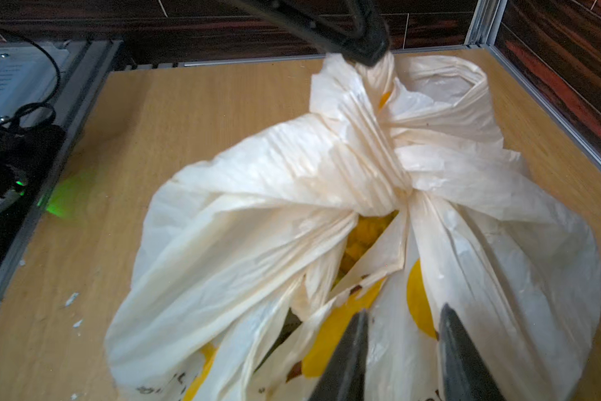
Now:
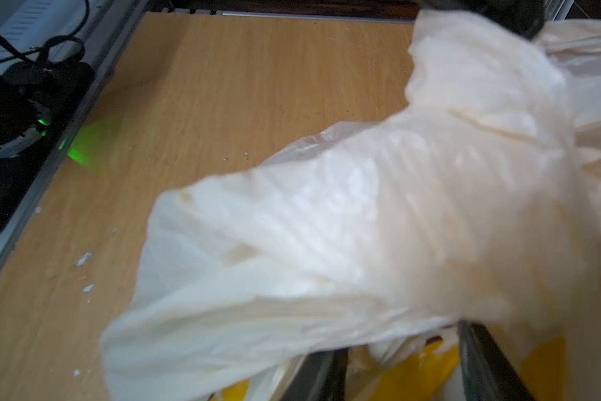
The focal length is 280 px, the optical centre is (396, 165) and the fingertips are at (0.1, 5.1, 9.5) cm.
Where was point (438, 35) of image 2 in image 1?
[321, 71]
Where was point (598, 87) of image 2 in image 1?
[414, 98]
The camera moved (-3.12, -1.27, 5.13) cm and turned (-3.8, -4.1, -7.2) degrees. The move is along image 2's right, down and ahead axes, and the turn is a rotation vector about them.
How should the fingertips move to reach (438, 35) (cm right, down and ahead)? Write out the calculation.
Match in image 1: (321, 71)
Lens distortion: small
Corrected for the turn = (321, 71) rotated by (3.8, 4.1, 7.2) degrees = (354, 44)
Shift in x = 354 - 438 = -84 px
Pixels from centre = 354 - 396 = -42 px
Depth = (focal length * move right - pixels from centre * move ahead) / shift = (280 * (-3.12) - (-42) * 5.13) / (-84) = (-873.6 - (-215.46)) / (-84) = -658.14 / (-84) = 7.8 cm
Right of the camera ≈ 1.2 cm
Down from the camera ≈ -3.4 cm
From the fingertips = (right, down, depth) - fingertips = (1.2, -3.4, 7.8) - (0.1, 5.1, 9.5) = (1.1, -8.5, -1.7) cm
Between the fingers? no
